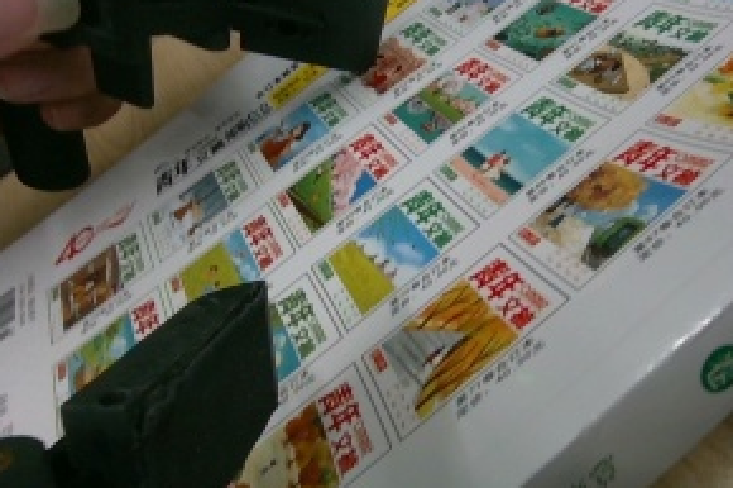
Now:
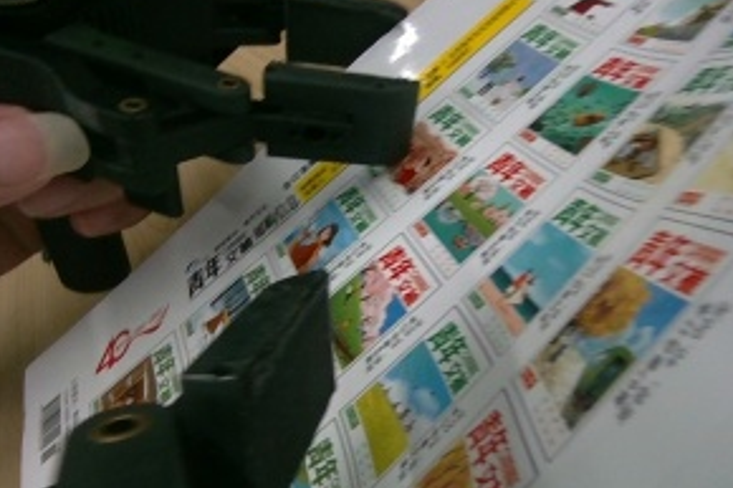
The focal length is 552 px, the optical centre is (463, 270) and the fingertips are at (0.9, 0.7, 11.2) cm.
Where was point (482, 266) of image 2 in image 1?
[452, 146]
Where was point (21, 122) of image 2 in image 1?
out of view
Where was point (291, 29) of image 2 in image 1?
out of view
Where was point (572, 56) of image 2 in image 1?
out of view
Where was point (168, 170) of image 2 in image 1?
[145, 42]
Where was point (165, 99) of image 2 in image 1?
out of view
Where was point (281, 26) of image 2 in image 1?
out of view
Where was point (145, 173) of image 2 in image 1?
[124, 41]
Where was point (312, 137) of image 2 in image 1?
[284, 32]
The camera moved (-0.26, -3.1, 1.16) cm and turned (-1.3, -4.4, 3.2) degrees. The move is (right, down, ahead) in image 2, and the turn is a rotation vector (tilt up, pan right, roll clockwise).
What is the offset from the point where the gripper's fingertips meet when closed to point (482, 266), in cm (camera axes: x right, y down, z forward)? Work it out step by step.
Same point in image 1: (452, 146)
Lens distortion: small
Without the rotation = (452, 146) rotated by (1.3, 4.4, -3.2) degrees = (487, 132)
Parallax in y = 132 - 266 = -134 px
Pixels from centre = 132 - 270 = -138 px
Depth = (focal length * move down - pixels from centre * move ahead) / parallax = (552 * (-3.1) - (-138) * 1.16) / (-134) = (-1711.2 - (-160.08)) / (-134) = -1551.12 / (-134) = 11.6 cm
Right of the camera = (x - centre x) * depth / focal length = (482 - 463) * 11.6 / 552 = 0.4 cm
Down from the camera = (y - centre y) * depth / focal length = (266 - 270) * 11.6 / 552 = -0.1 cm
From the fingertips = (right, down, depth) - fingertips = (0.4, -0.1, 11.6) - (0.9, 0.7, 11.2) = (-0.5, -0.8, 0.4) cm
If I closed now, would that point be between the fingertips? maybe
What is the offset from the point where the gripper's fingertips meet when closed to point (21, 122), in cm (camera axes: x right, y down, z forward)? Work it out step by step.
Same point in image 1: out of view, so can't triangulate
Depth by eye ~ 11.5 cm
Right of the camera = (x - centre x) * depth / focal length = (21 - 463) * 11.5 / 552 = -9.2 cm
Down from the camera = (y - centre y) * depth / focal length = (122 - 270) * 11.5 / 552 = -3.1 cm
From the fingertips = (right, down, depth) - fingertips = (-9.2, -3.1, 11.5) - (0.9, 0.7, 11.2) = (-10.1, -3.8, 0.3) cm
If I closed now, would that point be between the fingertips? no
